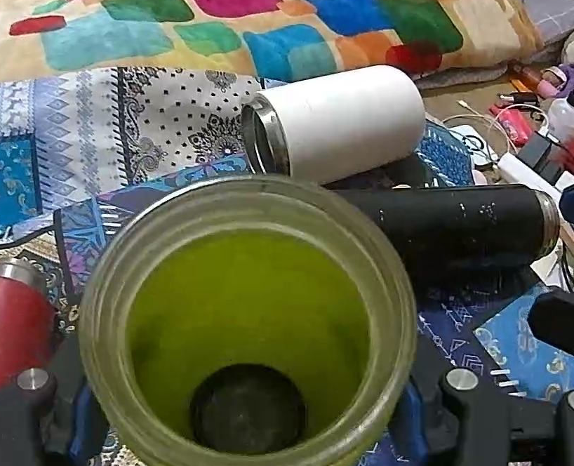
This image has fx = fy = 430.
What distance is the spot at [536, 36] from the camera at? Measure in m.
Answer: About 0.851 m
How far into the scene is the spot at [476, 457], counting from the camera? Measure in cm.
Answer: About 6.4 cm
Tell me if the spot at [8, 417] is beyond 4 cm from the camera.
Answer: Yes
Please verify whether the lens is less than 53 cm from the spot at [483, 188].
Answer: Yes
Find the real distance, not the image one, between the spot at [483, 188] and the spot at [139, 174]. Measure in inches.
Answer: About 15.2 in
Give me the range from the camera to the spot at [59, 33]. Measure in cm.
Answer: About 50.8 cm
